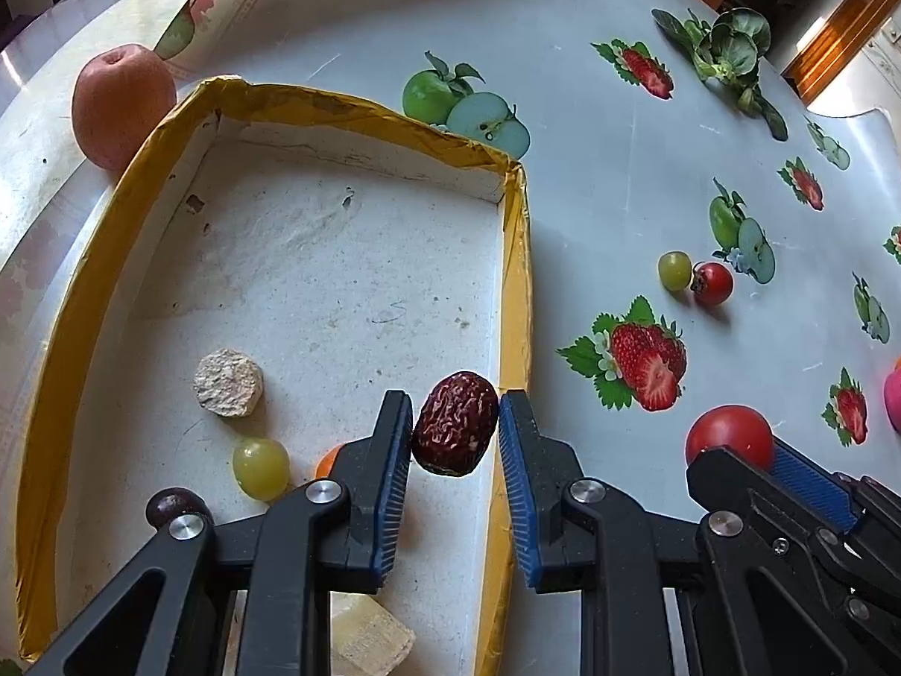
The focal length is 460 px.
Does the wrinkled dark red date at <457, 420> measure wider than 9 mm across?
Yes.
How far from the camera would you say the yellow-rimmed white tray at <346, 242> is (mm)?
235 mm.
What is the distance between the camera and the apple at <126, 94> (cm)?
18.4 cm.
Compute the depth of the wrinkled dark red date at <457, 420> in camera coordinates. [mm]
114 mm.
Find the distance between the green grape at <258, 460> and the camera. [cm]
15.8 cm.
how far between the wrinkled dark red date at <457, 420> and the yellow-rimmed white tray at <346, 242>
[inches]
5.7 in.
